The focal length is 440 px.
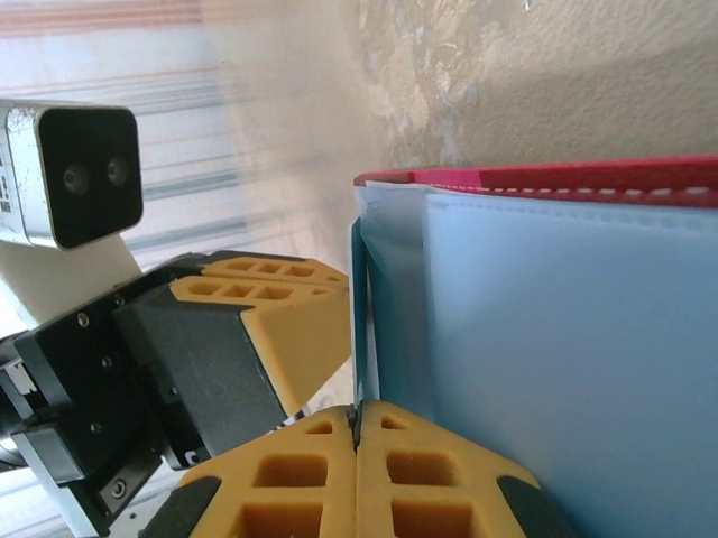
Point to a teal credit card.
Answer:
[357,314]

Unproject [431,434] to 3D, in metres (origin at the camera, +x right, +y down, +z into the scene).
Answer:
(0.013, 0.029, 0.076)

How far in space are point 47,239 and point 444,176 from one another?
0.373 feet

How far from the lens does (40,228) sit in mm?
125

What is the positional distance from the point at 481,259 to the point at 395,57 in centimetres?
7.6

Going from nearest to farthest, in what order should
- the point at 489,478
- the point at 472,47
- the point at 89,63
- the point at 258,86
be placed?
the point at 489,478 < the point at 472,47 < the point at 258,86 < the point at 89,63

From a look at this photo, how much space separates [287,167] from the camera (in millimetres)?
285

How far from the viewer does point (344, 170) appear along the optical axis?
0.18 m

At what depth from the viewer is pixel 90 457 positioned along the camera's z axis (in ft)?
0.41

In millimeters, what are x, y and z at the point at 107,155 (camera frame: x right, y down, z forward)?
(-81, -36, 143)

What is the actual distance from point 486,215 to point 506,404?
31 millimetres

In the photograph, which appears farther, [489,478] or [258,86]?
[258,86]

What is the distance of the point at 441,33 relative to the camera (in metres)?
0.10

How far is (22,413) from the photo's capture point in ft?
0.42

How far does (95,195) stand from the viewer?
0.14 m

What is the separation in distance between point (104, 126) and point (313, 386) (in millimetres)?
106

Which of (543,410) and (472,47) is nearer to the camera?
(543,410)

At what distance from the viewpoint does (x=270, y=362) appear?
0.12m

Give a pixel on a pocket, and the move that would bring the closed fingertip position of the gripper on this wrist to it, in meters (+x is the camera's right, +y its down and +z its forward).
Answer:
[561,359], offset (0.029, -0.021, -0.031)
